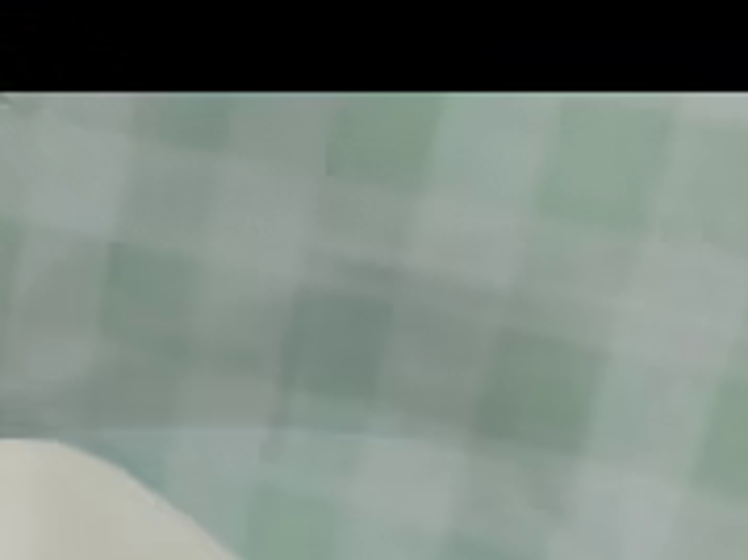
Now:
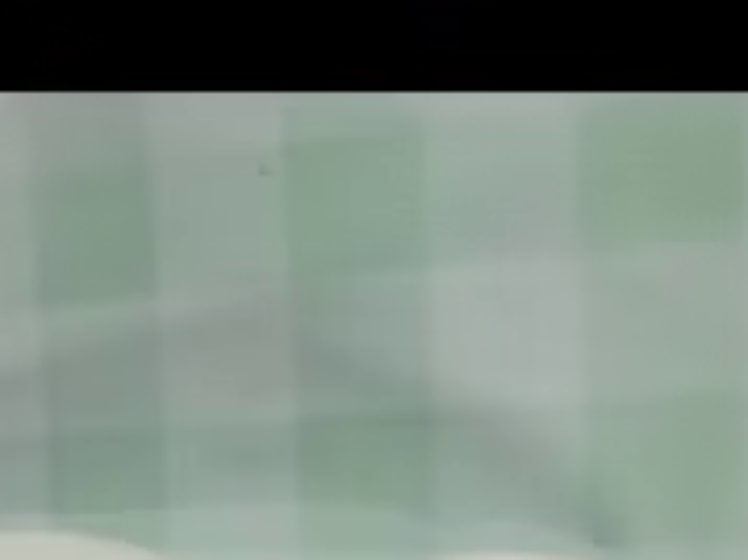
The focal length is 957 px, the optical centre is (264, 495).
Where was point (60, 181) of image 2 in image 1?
out of view
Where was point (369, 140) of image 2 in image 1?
out of view
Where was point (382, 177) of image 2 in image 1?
out of view
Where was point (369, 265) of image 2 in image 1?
out of view
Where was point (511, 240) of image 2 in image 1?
out of view
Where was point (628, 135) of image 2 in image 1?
out of view
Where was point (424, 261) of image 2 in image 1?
out of view
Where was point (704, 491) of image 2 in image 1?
out of view
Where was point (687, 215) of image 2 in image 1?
out of view
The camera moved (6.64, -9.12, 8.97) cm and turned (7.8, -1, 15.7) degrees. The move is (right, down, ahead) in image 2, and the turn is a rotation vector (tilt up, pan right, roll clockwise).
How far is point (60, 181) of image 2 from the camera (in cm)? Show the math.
Same point in image 1: out of view, so can't triangulate
Depth ≈ 29.0 cm
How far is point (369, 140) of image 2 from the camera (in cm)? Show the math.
Same point in image 1: out of view, so can't triangulate
Depth ≈ 26.6 cm
